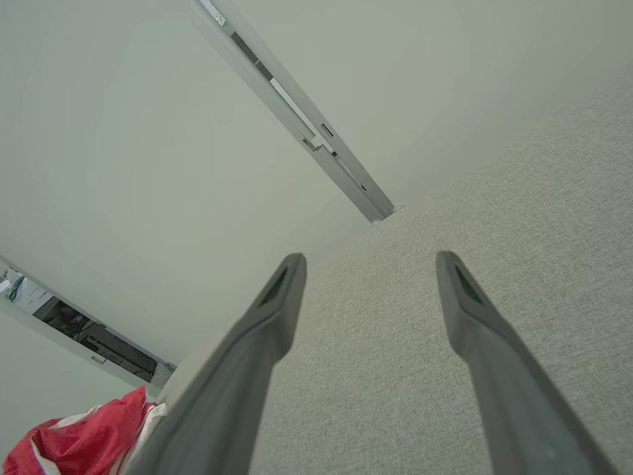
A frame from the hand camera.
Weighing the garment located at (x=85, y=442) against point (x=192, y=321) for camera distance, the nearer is the garment located at (x=85, y=442).
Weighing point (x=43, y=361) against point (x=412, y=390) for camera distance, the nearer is point (x=412, y=390).
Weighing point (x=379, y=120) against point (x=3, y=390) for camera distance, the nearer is point (x=379, y=120).
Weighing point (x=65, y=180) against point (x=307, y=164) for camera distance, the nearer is point (x=307, y=164).
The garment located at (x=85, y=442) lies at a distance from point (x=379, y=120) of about 731 mm.
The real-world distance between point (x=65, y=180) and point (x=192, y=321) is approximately 536 mm.
